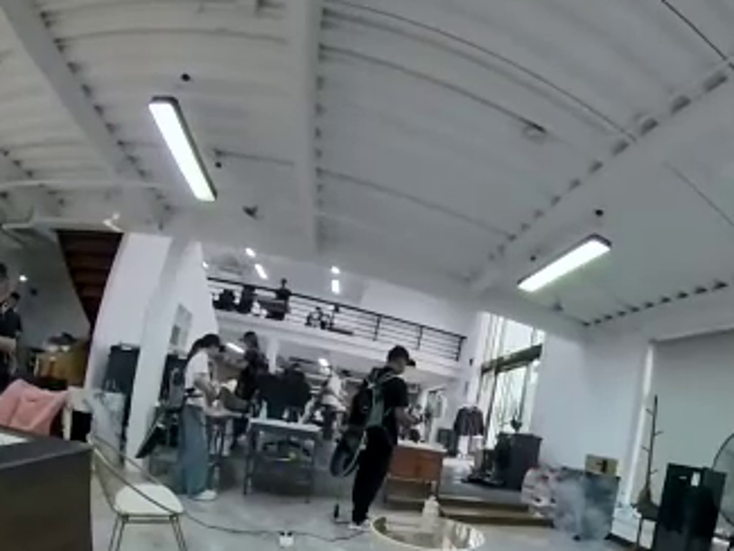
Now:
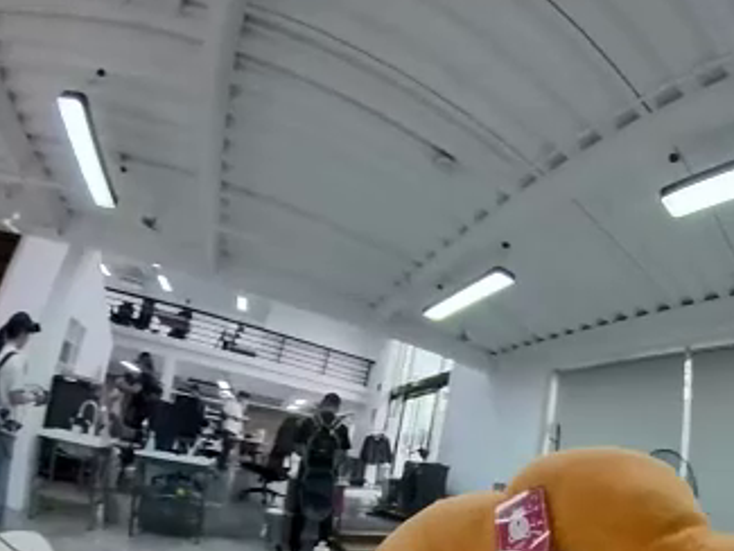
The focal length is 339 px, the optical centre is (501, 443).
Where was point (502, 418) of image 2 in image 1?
[597, 390]
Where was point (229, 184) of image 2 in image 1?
[323, 170]
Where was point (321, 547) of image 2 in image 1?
[431, 502]
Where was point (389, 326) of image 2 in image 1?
[484, 300]
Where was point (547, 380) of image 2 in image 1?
[643, 351]
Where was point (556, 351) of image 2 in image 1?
[652, 320]
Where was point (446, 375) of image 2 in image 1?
[537, 349]
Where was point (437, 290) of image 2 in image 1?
[530, 261]
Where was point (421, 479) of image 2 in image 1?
[513, 450]
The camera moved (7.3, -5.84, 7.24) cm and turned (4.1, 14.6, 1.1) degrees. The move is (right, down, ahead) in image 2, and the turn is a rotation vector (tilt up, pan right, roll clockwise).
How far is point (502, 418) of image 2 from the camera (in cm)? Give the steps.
Same point in image 1: (597, 390)
Lens distortion: small
With the camera's turn undone = (597, 390) rotated by (-4.1, -14.6, -1.1) degrees = (507, 415)
Disparity in x = 507 - 502 = 5 px, too small to triangulate
Depth ≈ 458.9 cm
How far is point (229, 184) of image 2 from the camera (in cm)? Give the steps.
Same point in image 1: (323, 170)
Lens distortion: too large to triangulate
Depth ≈ 168.9 cm
